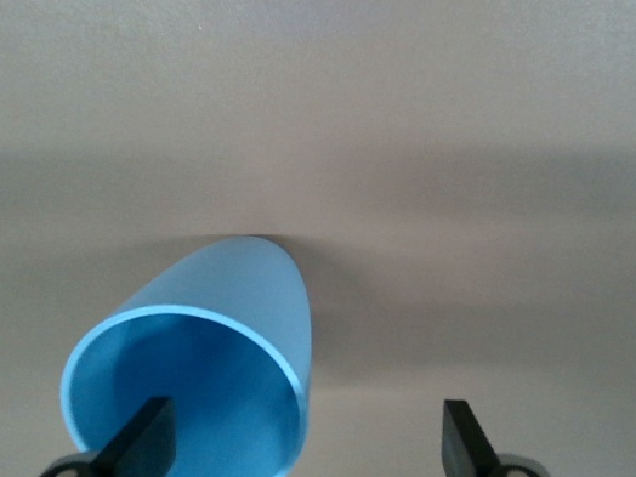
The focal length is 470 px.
lens-to-surface at (175, 227) distance: 0.241 m
farther from camera (the surface at (46, 355) vs the surface at (168, 61)): the surface at (46, 355)
the surface at (185, 346) distance from lens: 0.221 m
sensor-to-surface at (537, 352) distance: 0.252 m
